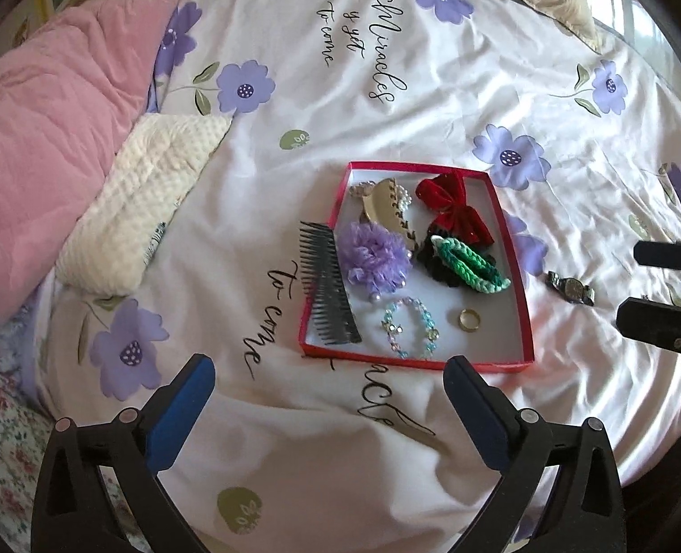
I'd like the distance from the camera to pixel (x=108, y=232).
301 mm

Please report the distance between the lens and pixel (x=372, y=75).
433 mm

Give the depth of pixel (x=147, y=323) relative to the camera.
279 mm

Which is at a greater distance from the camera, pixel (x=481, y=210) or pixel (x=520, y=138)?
pixel (x=520, y=138)

